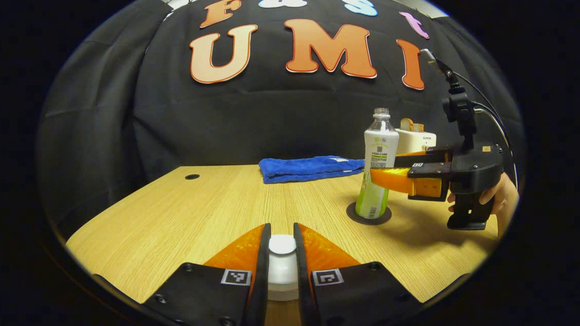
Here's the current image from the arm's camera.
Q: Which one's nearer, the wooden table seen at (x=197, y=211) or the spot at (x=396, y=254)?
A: The spot at (x=396, y=254).
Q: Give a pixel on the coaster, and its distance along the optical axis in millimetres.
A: (x=369, y=221), 277 millimeters
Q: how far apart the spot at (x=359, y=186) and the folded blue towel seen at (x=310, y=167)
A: 177 millimeters.
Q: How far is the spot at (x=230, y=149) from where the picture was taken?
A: 648 millimeters.
